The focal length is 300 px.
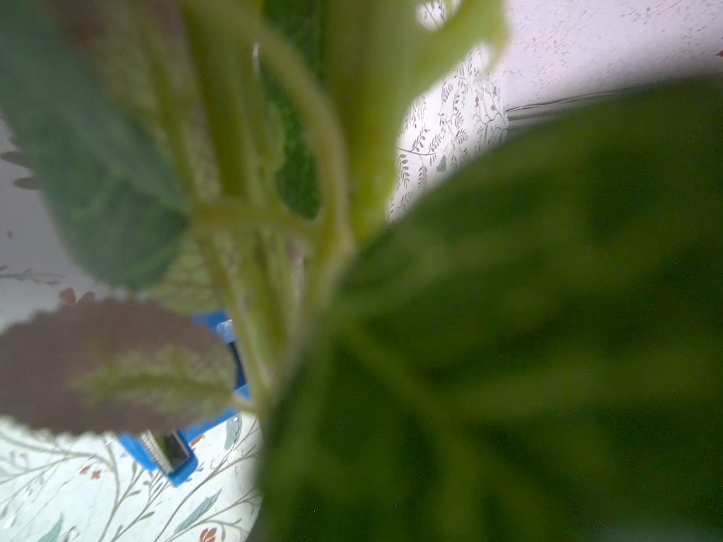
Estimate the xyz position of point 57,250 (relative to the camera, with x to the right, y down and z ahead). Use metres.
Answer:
(-0.104, -0.007, 0.090)

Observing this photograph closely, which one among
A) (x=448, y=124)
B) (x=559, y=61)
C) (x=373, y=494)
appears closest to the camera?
(x=373, y=494)

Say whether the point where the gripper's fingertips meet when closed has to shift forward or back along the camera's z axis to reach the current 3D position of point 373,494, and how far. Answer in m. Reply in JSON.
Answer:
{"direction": "back", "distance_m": 0.045}

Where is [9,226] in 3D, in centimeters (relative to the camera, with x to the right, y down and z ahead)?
(-11.0, -1.3, 7.9)

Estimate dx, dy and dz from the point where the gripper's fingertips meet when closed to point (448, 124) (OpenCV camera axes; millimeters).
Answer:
(111, -208, 272)

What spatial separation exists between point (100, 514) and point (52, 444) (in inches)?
1.55

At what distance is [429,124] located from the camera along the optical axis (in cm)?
32.7

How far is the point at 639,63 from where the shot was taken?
0.481 metres

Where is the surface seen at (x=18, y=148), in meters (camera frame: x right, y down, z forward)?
(-0.105, -0.036, 0.078)

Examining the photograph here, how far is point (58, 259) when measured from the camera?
0.090 m

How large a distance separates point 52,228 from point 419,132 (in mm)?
296

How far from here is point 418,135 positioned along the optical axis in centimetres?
31.1

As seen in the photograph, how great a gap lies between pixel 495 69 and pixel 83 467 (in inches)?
23.88

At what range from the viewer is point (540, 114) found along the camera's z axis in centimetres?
59.3

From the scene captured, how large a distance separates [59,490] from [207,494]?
72 millimetres

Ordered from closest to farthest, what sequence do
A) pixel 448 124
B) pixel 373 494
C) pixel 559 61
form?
1. pixel 373 494
2. pixel 448 124
3. pixel 559 61

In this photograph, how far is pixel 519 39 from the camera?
0.464 metres

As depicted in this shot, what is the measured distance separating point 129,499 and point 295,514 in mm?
126

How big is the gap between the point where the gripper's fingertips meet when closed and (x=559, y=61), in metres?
0.604

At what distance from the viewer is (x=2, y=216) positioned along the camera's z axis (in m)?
0.078

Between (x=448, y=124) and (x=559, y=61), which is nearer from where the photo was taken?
(x=448, y=124)

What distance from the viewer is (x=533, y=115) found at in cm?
59.2

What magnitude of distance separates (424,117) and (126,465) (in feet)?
1.112

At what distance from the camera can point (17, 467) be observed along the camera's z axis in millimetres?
88
